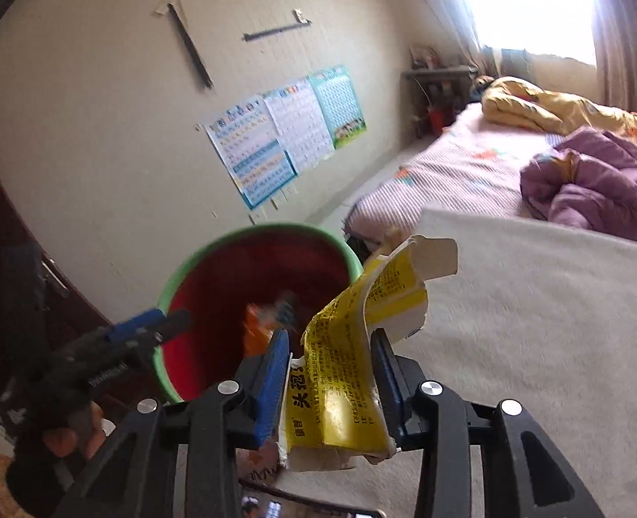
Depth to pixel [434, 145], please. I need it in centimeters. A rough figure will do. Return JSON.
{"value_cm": 124}
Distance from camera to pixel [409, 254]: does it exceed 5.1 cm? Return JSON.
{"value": true}
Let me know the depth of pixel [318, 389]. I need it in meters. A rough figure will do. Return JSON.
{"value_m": 0.10}
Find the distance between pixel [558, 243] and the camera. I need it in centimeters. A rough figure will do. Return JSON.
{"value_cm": 23}
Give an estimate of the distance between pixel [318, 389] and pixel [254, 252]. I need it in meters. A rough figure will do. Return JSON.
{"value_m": 0.29}
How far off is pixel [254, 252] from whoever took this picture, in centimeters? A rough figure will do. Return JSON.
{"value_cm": 36}
